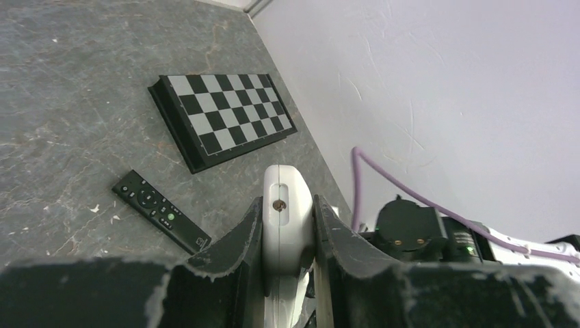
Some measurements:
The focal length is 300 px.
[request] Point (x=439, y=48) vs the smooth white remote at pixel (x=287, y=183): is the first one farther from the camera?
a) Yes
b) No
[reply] a
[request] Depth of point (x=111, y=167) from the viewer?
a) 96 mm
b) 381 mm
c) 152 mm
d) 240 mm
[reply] b
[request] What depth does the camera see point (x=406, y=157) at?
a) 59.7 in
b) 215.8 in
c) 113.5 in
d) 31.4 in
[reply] d
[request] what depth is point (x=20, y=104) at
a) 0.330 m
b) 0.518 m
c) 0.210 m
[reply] a
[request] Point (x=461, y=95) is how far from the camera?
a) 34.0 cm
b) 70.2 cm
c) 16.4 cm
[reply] b
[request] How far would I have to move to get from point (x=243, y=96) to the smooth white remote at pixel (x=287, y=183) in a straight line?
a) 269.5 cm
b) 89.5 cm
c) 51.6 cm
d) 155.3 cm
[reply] c
